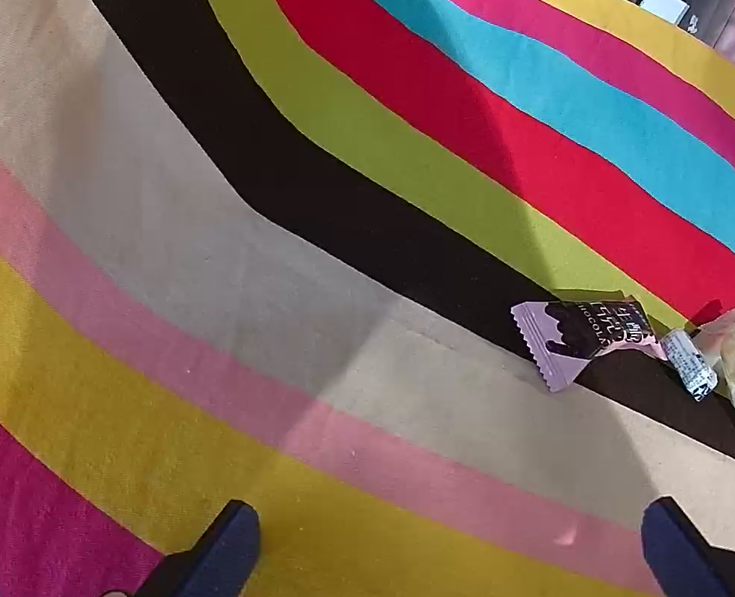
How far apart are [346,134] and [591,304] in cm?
13.6

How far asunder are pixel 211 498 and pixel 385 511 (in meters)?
0.05

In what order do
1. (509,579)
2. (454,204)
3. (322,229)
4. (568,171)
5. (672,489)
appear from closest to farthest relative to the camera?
(509,579) → (672,489) → (322,229) → (454,204) → (568,171)

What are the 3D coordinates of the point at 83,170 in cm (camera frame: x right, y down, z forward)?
(-10.3, -4.9, 14.0)

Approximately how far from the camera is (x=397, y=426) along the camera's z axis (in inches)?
5.69

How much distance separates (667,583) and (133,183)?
0.20m

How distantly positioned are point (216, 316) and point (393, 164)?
10.9cm

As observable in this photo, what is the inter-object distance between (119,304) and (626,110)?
300mm

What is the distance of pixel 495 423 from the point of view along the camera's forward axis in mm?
152

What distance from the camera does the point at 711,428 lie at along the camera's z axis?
16.9 cm

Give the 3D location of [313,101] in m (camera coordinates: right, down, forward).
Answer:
(-0.028, -0.094, 0.206)

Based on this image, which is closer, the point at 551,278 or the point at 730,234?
the point at 551,278

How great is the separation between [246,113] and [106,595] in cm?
17.7

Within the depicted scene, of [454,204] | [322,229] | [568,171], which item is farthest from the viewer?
[568,171]

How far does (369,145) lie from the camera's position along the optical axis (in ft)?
0.70

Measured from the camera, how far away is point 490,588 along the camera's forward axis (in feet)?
0.35

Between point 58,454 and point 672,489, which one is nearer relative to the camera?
point 58,454

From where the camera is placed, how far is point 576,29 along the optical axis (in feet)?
0.86

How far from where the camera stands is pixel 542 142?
0.25 m

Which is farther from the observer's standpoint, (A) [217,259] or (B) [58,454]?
(A) [217,259]

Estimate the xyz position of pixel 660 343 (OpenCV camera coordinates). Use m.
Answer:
(0.144, 0.019, 0.195)

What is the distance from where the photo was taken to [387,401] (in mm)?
152

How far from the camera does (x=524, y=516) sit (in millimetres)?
126
